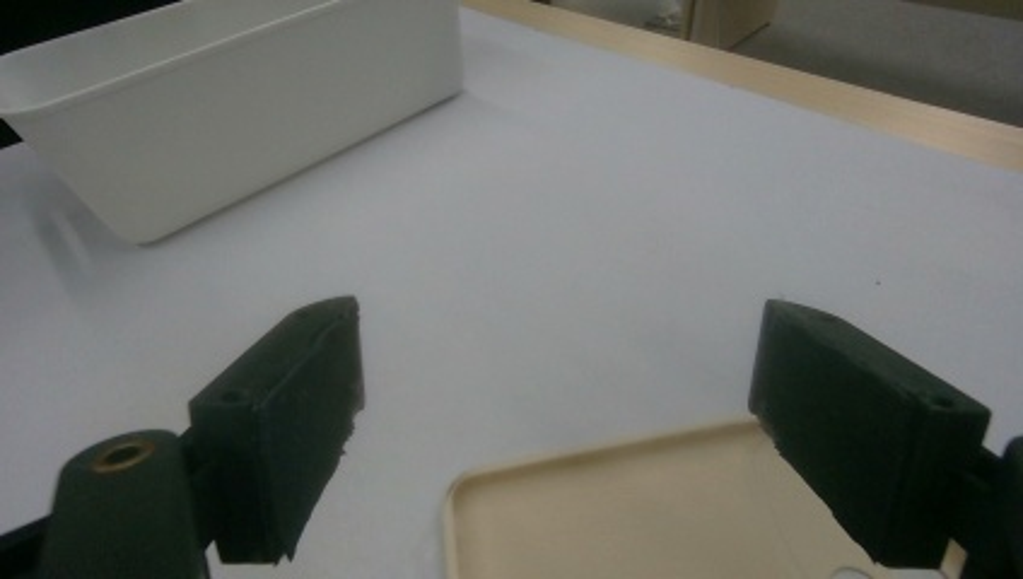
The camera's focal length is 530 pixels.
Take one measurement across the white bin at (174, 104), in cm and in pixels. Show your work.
True size ≈ 26.0 cm
Edge pixels: (41, 158), (458, 36)
Size in the image = √((458 - 41)² + (158 - 36)²) = 434 px
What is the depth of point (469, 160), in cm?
35.2
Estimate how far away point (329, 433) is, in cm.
8.2
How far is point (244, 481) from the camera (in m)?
0.065
